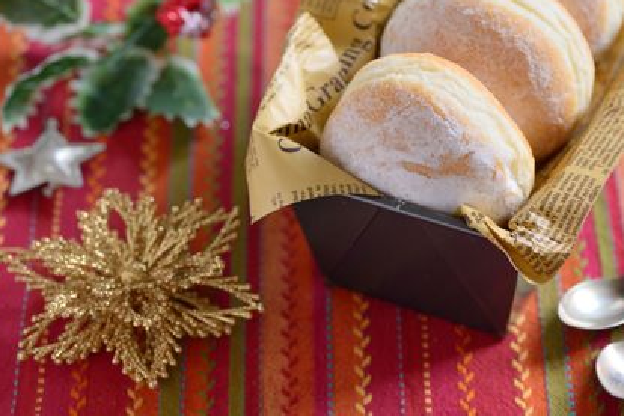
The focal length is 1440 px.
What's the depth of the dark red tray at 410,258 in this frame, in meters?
About 0.502 m
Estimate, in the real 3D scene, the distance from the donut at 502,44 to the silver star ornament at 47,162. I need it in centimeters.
About 19.2 cm
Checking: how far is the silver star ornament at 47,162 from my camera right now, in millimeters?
About 573 mm
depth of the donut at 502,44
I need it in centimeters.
About 49.8 cm
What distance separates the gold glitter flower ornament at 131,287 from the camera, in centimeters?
About 51.8 cm
